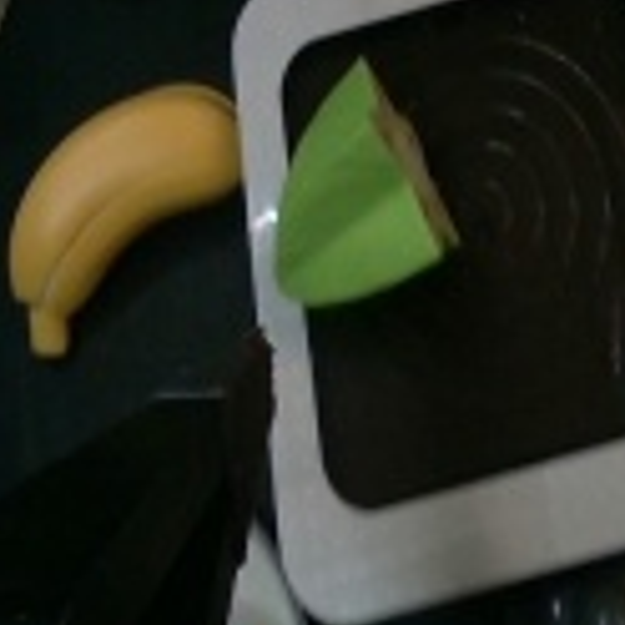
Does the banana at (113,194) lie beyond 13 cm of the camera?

yes

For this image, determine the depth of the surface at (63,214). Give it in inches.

The surface at (63,214) sits about 10.6 in away.

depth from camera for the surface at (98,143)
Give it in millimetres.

It's roughly 267 mm from the lens.

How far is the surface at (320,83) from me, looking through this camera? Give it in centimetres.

24.8 cm.

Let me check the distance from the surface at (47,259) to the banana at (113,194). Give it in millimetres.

Estimated: 27 mm.

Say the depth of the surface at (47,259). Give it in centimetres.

About 27.2 cm from the camera.

